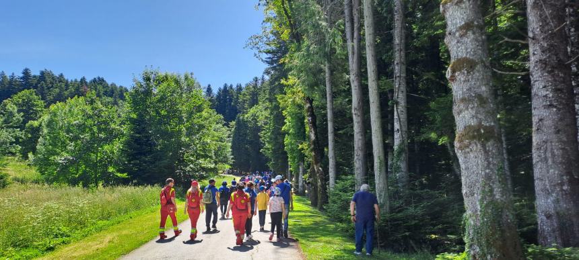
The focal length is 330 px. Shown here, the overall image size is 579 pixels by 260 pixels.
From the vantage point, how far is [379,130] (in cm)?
1206

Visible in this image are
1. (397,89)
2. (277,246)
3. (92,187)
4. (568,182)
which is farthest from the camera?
(92,187)

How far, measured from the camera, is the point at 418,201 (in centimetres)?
1122

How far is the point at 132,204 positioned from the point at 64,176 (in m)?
25.5

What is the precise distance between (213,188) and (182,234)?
2482mm

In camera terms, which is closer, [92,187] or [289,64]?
[289,64]

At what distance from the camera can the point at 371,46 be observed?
41.4ft

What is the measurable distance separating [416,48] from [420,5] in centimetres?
200

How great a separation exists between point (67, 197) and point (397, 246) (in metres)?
16.3

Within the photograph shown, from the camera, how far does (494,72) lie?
1037 centimetres

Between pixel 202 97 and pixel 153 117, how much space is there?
21.7 ft

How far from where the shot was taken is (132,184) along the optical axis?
96.9 ft

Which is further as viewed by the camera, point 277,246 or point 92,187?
point 92,187

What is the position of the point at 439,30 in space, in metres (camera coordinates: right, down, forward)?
(5.64, -3.73, 12.38)

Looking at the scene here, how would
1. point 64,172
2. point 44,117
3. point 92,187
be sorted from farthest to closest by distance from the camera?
point 44,117
point 64,172
point 92,187

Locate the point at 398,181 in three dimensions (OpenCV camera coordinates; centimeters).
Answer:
(406, 190, 1226)

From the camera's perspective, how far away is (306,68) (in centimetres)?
1756

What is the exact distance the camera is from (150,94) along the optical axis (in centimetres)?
3778

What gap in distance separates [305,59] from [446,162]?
10161mm

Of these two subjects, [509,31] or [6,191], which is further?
[6,191]

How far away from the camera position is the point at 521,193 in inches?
501

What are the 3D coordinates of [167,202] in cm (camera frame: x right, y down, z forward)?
(-393, 234, 1062)

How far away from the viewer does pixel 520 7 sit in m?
9.53
